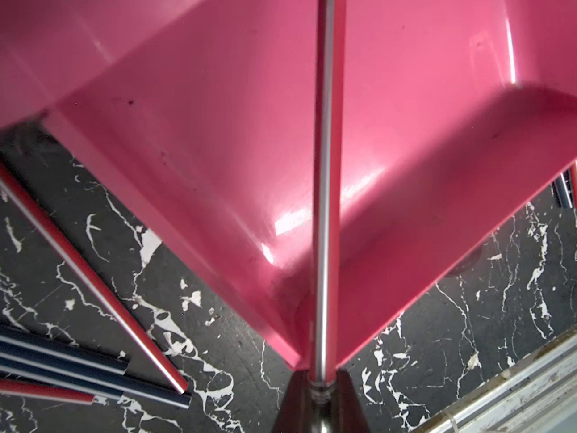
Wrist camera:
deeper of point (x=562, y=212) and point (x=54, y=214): Point (x=562, y=212)
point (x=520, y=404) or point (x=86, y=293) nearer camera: Point (x=86, y=293)
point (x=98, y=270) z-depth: 191 mm
